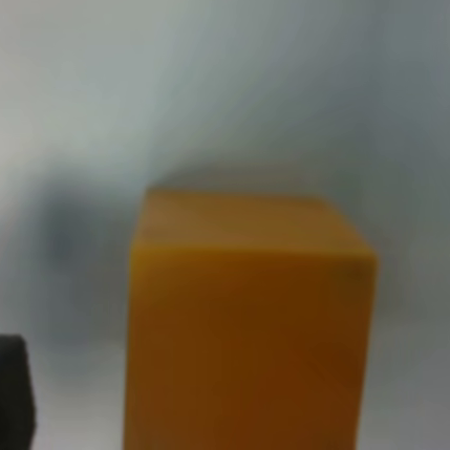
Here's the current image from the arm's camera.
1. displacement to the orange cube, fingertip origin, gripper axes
The gripper-frame move from the fingertips to the orange cube is 2 millimeters right, 20 millimeters up and 9 millimeters back.
